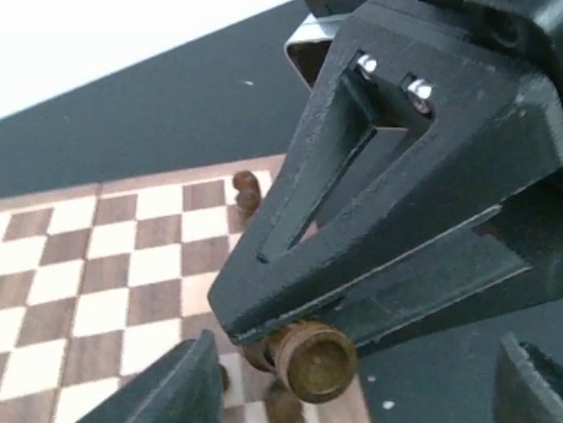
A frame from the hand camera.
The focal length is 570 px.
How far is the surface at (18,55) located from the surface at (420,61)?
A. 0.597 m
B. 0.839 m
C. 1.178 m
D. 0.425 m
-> A
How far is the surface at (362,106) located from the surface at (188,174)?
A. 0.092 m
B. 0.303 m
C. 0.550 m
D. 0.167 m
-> B
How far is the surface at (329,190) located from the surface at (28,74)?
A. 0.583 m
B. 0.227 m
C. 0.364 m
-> A
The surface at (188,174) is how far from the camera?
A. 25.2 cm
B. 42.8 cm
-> B
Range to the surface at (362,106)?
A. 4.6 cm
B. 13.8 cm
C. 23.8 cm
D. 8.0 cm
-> B
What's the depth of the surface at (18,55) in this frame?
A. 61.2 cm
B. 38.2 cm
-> A
